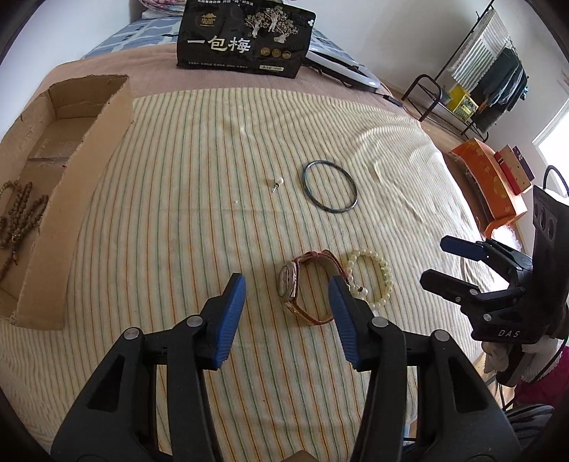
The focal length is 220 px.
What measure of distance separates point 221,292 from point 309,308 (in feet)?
0.23

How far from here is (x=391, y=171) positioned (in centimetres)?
29.7

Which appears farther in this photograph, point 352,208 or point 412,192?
point 412,192

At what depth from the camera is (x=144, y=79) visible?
9.63 inches

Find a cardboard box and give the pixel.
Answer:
[53, 220]

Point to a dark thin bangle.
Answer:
(329,187)

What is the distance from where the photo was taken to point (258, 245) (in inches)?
7.13

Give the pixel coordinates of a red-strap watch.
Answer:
(302,288)

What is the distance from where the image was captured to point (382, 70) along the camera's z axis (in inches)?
58.58

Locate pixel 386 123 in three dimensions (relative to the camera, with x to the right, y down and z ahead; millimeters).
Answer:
(199, -201, 372)

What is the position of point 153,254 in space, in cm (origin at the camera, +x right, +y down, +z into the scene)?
(-10.4, 2.4, 14.9)

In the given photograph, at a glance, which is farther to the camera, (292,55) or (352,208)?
(292,55)

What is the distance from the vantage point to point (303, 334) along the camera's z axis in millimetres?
158

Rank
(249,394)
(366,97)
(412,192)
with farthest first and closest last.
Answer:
(366,97) → (412,192) → (249,394)

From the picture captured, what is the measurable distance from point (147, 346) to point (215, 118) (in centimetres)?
24.9

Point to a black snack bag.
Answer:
[245,36]

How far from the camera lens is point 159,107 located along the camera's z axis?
220 millimetres

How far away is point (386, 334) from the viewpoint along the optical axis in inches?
2.61

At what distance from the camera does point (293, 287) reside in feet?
0.50

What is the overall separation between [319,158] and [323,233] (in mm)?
100

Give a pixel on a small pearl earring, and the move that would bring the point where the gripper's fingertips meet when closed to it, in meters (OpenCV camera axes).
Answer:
(277,183), offset (-0.008, -0.075, 0.083)

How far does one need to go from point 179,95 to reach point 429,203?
1.353 feet

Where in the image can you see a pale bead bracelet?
(373, 279)
